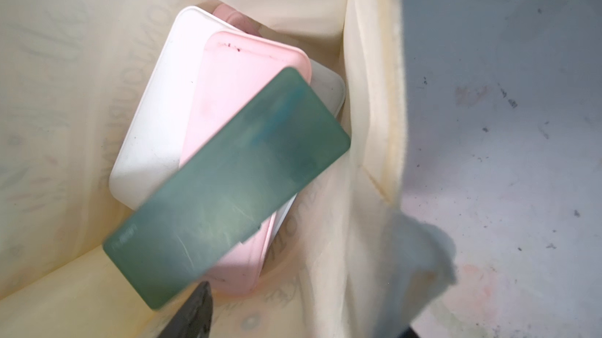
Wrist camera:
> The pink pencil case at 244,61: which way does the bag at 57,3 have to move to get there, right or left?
right
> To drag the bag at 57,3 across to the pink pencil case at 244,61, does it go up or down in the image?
down
